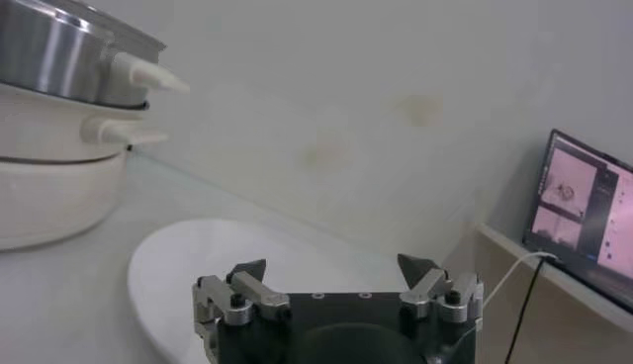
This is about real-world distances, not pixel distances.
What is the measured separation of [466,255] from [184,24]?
31.13 inches

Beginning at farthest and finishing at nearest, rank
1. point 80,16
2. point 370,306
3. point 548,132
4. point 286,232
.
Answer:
point 548,132 → point 286,232 → point 80,16 → point 370,306

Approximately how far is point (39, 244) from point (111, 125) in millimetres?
141

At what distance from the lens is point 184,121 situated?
2.153 ft

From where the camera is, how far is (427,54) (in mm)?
664

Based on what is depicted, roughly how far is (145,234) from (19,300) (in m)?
0.16

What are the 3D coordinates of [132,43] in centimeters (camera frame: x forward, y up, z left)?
(29.9, 13.4, 17.3)

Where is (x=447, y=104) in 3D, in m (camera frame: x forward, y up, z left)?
(0.689, 0.177, -0.273)

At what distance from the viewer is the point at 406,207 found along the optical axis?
73.4cm

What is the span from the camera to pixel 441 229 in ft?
2.47

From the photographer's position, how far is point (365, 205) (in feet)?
2.38

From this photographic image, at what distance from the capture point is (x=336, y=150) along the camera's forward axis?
2.275ft

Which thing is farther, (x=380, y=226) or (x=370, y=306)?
(x=380, y=226)

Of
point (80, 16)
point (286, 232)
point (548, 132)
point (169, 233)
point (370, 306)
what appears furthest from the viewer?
point (548, 132)

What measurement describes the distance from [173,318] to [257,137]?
0.45m

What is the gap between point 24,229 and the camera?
0.917 ft

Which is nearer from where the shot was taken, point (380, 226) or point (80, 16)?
point (80, 16)

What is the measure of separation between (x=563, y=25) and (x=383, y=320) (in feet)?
2.67

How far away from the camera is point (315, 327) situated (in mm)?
140

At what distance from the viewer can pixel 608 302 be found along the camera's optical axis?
448mm

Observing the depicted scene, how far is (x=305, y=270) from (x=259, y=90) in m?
0.38

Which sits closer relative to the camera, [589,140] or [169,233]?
[169,233]

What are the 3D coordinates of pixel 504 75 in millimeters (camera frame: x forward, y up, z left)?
(685, 238, -394)
